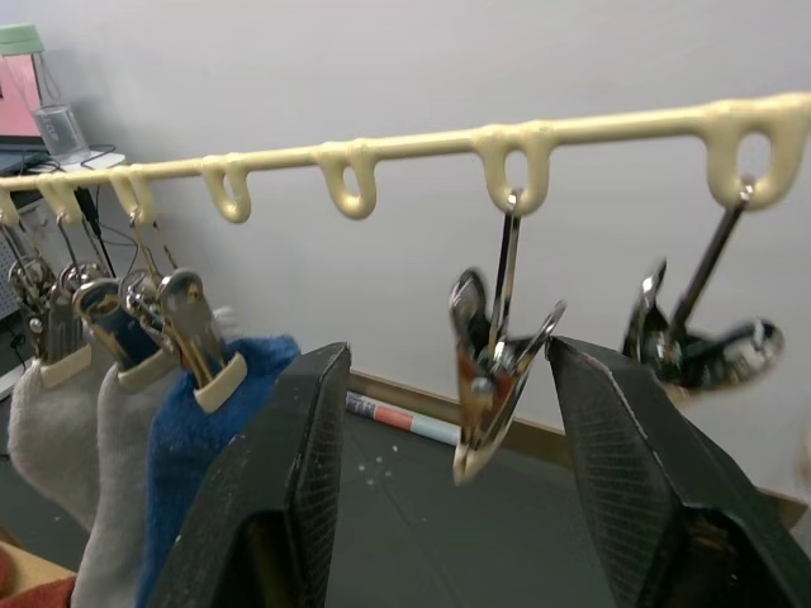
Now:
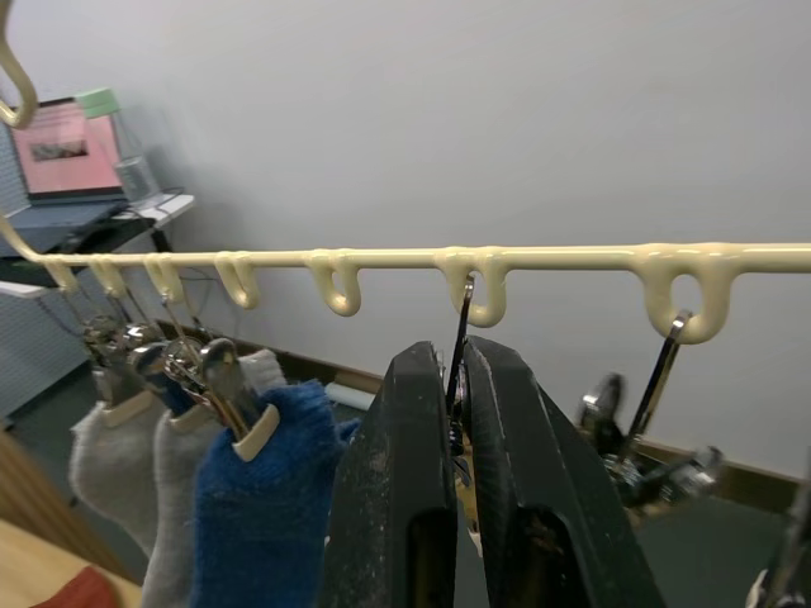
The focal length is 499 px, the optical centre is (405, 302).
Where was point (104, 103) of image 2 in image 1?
[25, 40]
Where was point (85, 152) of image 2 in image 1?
[2, 95]
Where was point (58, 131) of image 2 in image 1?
out of view
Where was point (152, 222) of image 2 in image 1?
hidden
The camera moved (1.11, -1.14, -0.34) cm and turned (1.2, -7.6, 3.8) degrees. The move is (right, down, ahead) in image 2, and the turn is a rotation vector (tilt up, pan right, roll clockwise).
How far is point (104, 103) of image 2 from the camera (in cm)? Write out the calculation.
In image 1: (25, 40)
Lens distortion: small
With the camera's turn undone = (25, 40) rotated by (-1.2, 7.6, -3.8) degrees = (109, 96)
Shift in y = 96 - 103 = -7 px, too small to triangulate
Depth ≈ 102.1 cm
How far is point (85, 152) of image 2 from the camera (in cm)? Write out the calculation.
In image 1: (2, 95)
Lens distortion: small
With the camera's turn undone = (2, 95) rotated by (-1.2, 7.6, -3.8) degrees = (93, 148)
Shift in x = 93 - 85 = 8 px, too small to triangulate
Depth ≈ 109.3 cm
